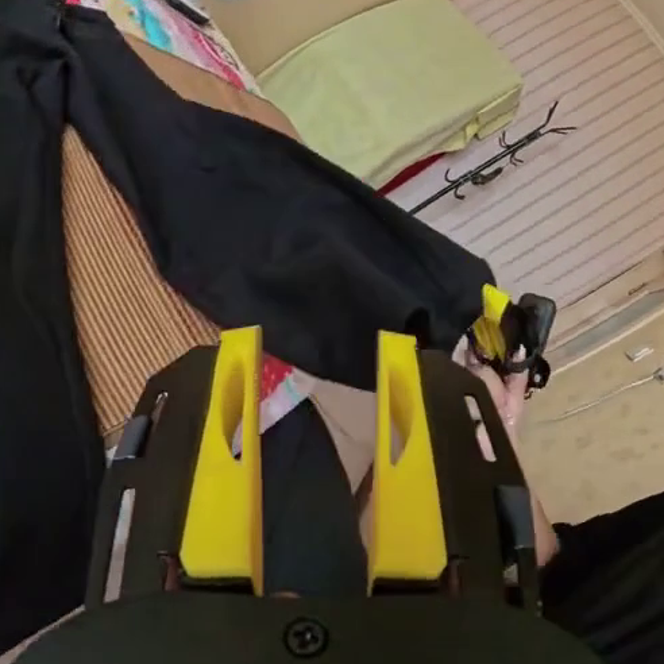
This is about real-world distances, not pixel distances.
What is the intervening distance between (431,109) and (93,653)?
233.6 centimetres

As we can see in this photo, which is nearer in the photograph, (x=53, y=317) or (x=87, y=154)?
(x=53, y=317)

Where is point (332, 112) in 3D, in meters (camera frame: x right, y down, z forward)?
(0.006, -1.254, 1.983)

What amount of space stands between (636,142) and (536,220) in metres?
1.028

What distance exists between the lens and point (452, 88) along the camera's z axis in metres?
1.851

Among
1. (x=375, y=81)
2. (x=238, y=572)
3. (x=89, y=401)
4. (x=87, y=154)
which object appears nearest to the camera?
(x=238, y=572)

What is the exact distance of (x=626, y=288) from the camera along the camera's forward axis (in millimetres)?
2199

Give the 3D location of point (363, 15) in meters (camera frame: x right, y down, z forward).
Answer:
(0.195, -1.889, 1.825)

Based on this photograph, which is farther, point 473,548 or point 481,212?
point 481,212

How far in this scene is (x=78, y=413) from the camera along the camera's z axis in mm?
274

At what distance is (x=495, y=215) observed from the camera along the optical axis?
2.294 meters

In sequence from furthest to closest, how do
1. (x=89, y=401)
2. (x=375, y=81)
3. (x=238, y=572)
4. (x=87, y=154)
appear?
(x=375, y=81) > (x=87, y=154) > (x=89, y=401) > (x=238, y=572)

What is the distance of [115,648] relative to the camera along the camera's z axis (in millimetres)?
39

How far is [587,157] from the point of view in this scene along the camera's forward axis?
2.083 m

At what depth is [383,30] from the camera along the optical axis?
1832mm

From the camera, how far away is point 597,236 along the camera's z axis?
218.0cm

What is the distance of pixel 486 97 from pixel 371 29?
782 millimetres

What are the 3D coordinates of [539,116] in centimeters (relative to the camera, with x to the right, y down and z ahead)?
(138.2, -144.1, 210.2)

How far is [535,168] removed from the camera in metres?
2.175

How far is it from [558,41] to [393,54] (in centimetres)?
132.4

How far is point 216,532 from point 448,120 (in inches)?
90.60

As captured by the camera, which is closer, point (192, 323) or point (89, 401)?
point (89, 401)
